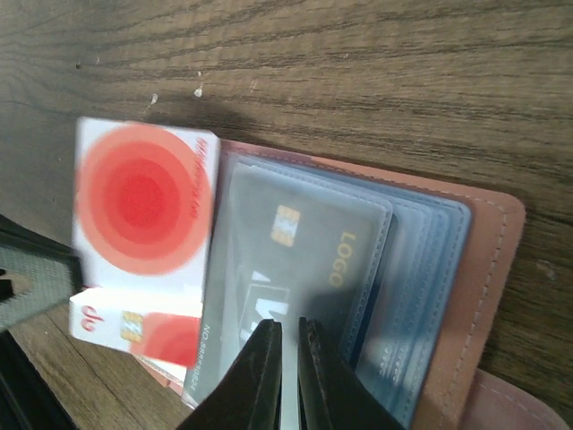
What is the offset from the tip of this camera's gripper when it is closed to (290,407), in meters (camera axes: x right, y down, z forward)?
(0.000, 0.021, 0.005)

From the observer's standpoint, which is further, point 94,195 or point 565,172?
point 94,195

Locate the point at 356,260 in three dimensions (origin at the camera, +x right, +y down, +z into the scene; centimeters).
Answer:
(1.9, 1.2, 9.1)

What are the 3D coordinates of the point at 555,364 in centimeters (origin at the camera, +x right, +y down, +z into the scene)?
(5.8, 3.2, 7.4)

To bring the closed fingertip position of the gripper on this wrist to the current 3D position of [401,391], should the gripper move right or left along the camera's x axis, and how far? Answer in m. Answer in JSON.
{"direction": "right", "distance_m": 0.027}

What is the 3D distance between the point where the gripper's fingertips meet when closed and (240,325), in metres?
0.022

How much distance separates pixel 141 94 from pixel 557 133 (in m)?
0.170

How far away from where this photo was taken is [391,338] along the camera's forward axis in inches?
3.40

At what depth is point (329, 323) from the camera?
0.095 m

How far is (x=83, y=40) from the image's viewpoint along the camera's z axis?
215 mm

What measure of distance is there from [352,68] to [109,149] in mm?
87

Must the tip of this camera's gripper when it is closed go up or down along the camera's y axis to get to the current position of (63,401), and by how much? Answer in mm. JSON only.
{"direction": "down", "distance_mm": 85}

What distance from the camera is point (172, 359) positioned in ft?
0.421

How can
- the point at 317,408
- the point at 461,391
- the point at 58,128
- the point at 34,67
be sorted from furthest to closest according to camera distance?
the point at 34,67
the point at 58,128
the point at 461,391
the point at 317,408

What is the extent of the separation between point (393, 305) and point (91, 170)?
0.112 metres

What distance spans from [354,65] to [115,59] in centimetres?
14.9

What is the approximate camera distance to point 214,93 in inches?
5.54

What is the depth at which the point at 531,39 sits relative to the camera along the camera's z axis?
0.078m

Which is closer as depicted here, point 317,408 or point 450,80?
point 317,408

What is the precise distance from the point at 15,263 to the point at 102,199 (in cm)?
3.9

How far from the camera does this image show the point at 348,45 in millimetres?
105

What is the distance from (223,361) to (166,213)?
0.177 feet

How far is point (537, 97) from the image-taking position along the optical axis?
7.7 cm

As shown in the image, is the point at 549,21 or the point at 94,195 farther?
the point at 94,195

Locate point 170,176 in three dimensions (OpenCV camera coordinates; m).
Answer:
(-0.039, -0.013, 0.120)

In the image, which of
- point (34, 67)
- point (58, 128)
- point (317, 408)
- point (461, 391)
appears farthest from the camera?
point (34, 67)

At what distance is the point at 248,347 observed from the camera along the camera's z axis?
0.075 m
